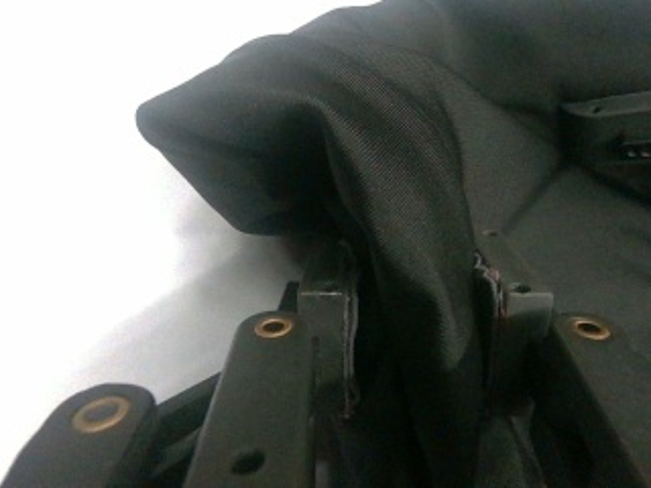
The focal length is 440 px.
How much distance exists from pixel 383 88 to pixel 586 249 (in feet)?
0.393

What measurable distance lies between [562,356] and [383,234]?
0.033m

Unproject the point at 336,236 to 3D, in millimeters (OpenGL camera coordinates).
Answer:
(3, 2, -95)

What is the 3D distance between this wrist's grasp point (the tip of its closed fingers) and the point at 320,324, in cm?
4.0

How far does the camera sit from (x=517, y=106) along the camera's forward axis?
0.480ft

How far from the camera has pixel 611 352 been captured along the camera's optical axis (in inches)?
2.41

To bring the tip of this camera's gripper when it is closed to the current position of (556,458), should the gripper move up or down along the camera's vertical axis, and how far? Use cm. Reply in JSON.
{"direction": "down", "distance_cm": 2.6}

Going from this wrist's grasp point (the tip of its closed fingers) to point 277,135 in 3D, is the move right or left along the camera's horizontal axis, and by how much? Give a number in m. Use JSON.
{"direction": "left", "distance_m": 0.028}

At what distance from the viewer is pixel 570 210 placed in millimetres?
162

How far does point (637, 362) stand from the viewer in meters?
0.059

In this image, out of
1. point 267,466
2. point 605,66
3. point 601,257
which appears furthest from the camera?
point 601,257

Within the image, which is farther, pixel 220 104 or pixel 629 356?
pixel 220 104

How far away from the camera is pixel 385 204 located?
73 mm

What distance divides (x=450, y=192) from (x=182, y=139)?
0.051 metres

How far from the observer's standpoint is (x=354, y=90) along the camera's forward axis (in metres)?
0.075

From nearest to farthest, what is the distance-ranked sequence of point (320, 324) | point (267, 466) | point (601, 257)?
point (267, 466), point (320, 324), point (601, 257)

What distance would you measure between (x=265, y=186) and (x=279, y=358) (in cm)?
3.6

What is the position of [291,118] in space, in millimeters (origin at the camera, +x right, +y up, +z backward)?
(-6, 22, -77)

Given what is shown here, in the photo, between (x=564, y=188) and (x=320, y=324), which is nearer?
(x=320, y=324)

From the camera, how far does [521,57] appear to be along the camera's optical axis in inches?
5.32

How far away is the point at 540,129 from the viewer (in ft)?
0.494

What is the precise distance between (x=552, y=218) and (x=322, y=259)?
0.110 meters

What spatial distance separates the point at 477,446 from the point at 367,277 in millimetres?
36

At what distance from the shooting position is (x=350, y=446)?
3.30 inches

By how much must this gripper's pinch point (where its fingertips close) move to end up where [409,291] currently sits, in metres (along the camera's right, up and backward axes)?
(-0.006, 0.000, 0.039)

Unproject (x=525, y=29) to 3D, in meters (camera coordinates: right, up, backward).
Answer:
(0.062, 0.066, -0.131)

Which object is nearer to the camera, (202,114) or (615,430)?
(615,430)
